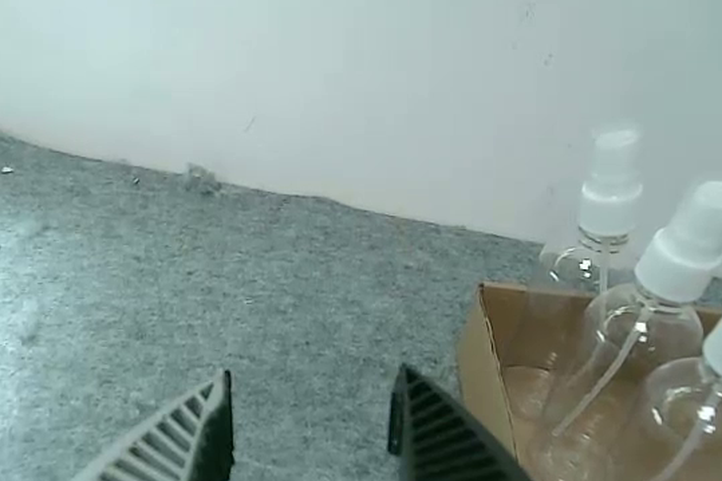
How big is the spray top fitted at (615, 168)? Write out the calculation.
Physical size ≈ 4.4 cm
Edges: (601, 236), (625, 126)
Size in pixels = sqrt((625 - 601)^2 + (236 - 126)^2) = 113 px
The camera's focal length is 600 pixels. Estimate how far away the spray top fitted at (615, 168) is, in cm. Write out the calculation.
Depth = focal length * physical size / size in pixels = 600 * 4.4 / 113 = 23.4 cm
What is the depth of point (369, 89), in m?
0.437
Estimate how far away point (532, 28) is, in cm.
39.1
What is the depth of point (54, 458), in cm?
27.0
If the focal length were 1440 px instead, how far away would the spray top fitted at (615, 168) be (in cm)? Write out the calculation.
Depth = focal length * physical size / size in pixels = 1440 * 4.4 / 113 = 56.1 cm
